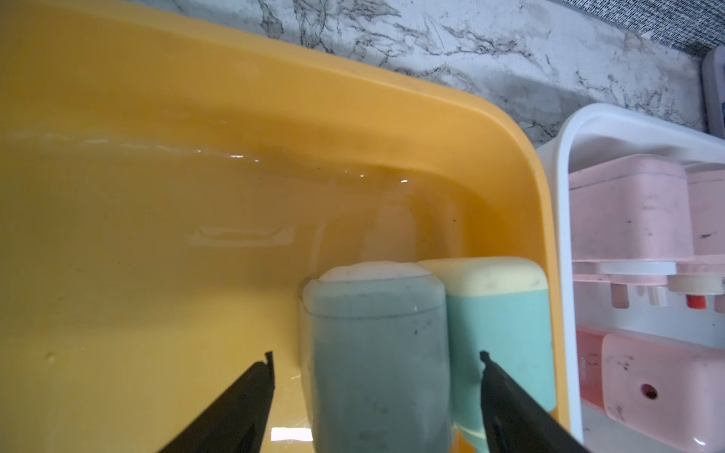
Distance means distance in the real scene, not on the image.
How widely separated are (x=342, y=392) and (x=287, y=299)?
0.276 ft

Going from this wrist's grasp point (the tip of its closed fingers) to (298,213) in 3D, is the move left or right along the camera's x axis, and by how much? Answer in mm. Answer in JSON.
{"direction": "left", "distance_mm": 45}

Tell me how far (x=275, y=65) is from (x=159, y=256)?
4.36 inches

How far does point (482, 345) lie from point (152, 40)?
0.532 ft

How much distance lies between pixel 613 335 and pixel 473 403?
163mm

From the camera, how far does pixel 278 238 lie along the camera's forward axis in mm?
154

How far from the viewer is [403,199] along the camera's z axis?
0.181 m

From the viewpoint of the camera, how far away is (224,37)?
0.095m

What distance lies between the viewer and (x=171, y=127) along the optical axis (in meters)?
0.135

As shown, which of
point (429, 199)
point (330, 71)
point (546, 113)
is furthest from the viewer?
point (546, 113)

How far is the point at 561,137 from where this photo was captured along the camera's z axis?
146 millimetres

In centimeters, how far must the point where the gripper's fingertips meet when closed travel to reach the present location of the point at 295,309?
7.4

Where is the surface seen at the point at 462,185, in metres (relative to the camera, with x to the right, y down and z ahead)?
(0.064, -0.029, 0.176)

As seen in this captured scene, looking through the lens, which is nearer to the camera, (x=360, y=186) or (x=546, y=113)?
(x=360, y=186)

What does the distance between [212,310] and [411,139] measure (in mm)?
147

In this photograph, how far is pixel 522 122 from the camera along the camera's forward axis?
23.4 centimetres

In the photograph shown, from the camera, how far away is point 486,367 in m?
0.089

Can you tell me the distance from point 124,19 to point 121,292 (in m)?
0.114

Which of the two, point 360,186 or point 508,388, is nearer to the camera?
point 508,388

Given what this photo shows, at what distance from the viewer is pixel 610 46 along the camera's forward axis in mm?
284

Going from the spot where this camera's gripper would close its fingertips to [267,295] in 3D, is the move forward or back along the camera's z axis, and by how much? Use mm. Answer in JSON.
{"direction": "forward", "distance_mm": 54}

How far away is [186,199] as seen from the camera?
0.141m

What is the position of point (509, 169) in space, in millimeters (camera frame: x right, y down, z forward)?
(78, -32, 141)

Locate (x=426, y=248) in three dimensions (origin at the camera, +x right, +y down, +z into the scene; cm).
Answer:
(4.1, 1.2, 18.4)

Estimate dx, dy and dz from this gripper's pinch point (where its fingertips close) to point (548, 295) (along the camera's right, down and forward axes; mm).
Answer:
(77, -24, 14)

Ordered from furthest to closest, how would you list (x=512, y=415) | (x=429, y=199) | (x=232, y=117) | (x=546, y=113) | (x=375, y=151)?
(x=546, y=113)
(x=429, y=199)
(x=375, y=151)
(x=232, y=117)
(x=512, y=415)
